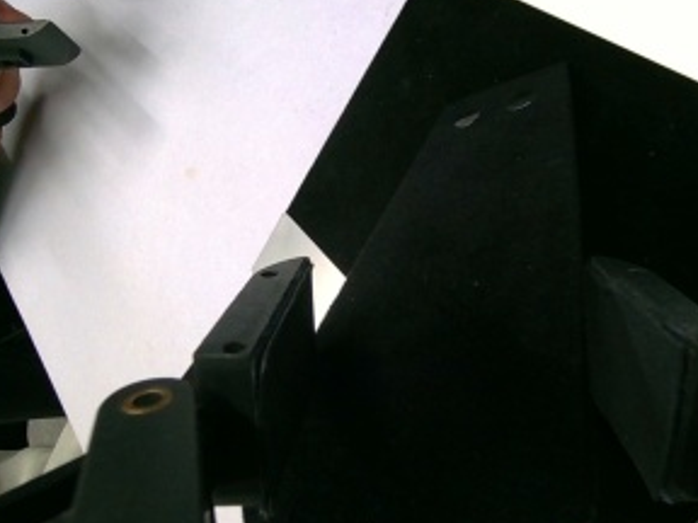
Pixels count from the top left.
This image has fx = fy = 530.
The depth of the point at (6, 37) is 0.25m.
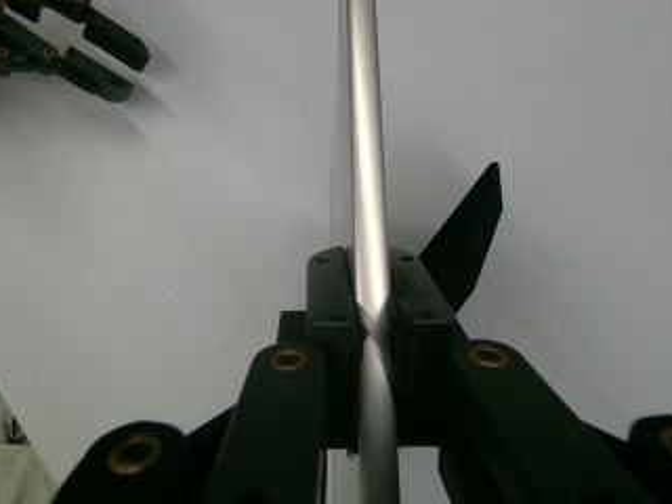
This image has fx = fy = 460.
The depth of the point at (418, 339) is 0.08m.
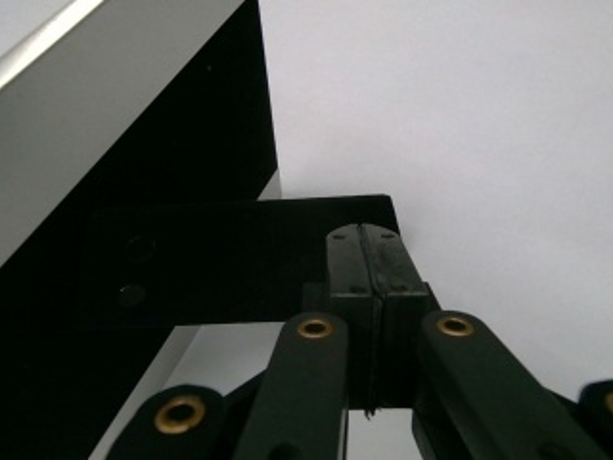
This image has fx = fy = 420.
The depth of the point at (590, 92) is 0.25m.
